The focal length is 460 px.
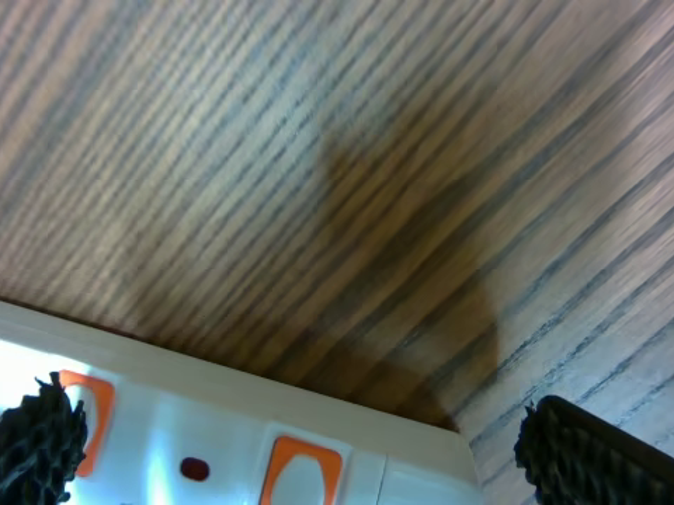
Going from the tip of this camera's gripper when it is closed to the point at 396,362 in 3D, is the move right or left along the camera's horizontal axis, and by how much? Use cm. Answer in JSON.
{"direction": "right", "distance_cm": 2.0}

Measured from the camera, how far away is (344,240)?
0.109 meters

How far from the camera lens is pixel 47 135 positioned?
11.1 cm

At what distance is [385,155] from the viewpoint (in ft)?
0.342

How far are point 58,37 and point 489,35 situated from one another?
10.0 centimetres

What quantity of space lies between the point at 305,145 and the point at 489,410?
0.079 m

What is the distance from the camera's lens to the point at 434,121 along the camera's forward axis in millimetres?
102

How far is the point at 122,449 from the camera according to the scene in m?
0.099

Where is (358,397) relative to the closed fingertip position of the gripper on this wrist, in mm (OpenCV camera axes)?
(11, 3, 22)

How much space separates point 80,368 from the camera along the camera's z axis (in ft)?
0.333

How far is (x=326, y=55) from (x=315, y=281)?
0.052 meters

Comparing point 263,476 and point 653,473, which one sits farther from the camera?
point 263,476

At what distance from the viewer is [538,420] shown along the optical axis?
0.096m

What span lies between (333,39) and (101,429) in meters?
0.101

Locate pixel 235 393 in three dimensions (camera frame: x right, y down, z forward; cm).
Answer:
(-2.4, 3.3, 10.5)

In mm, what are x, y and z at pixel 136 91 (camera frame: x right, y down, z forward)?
(-48, -39, 106)

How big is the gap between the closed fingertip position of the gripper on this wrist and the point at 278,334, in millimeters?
26

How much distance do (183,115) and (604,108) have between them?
0.094 m

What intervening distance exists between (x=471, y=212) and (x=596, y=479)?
2.20 inches

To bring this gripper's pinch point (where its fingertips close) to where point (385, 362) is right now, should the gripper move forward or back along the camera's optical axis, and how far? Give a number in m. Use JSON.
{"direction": "forward", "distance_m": 0.019}

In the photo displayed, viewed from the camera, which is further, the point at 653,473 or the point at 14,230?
the point at 14,230

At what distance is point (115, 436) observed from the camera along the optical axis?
0.324ft

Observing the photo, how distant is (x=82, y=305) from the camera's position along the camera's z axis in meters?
0.119

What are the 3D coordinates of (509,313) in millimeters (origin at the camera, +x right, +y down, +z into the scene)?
(40, 14, 109)
